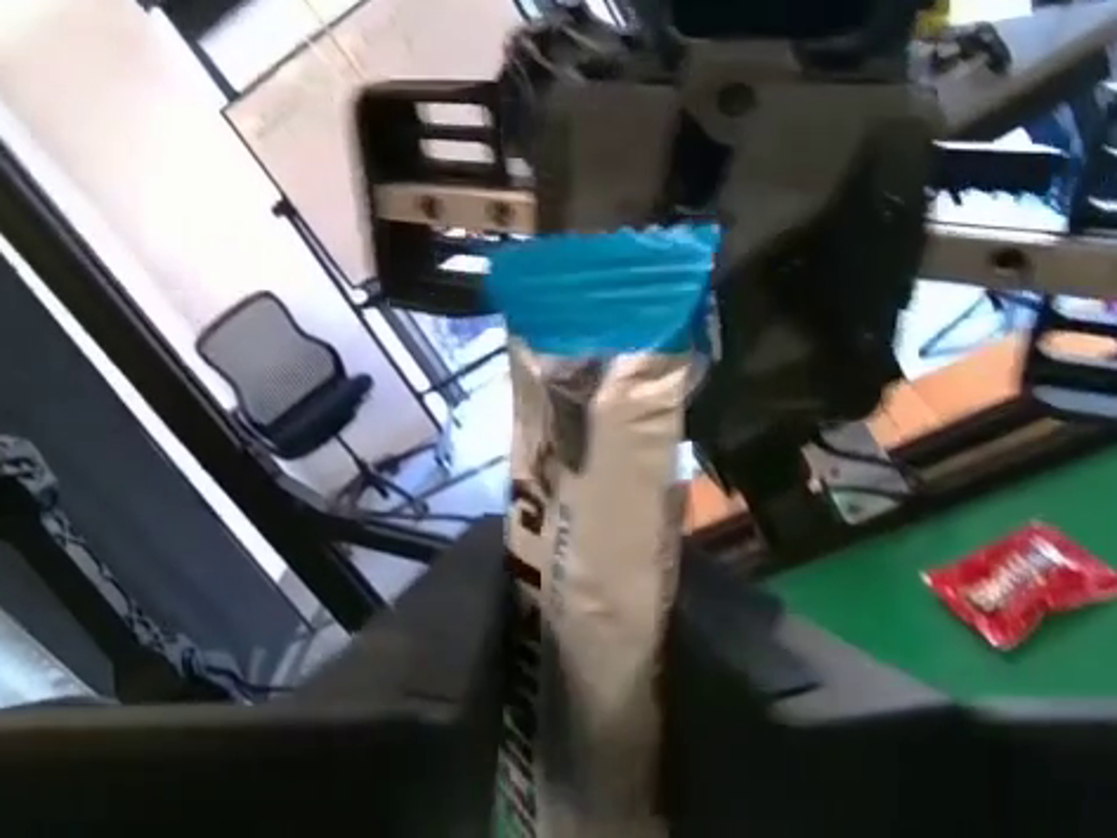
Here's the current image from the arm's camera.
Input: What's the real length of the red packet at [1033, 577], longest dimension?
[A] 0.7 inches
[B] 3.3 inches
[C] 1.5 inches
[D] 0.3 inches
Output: [B] 3.3 inches
